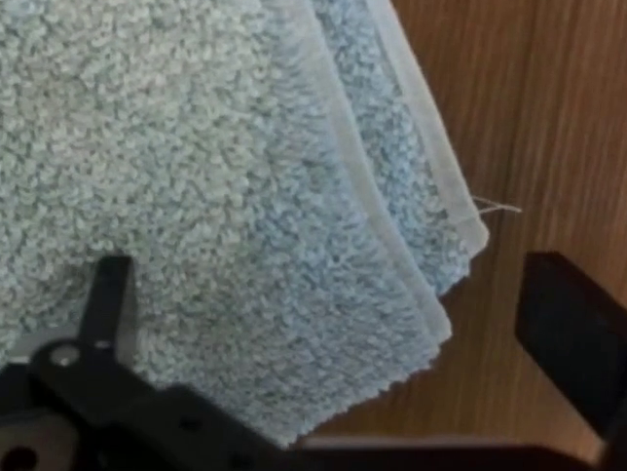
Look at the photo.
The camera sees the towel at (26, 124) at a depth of 13.8 cm.
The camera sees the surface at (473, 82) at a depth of 18.6 cm.
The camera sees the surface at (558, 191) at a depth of 20.6 cm.
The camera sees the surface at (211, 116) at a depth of 15.1 cm.
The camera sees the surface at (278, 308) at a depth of 17.3 cm.
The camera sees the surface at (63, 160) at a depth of 14.3 cm.
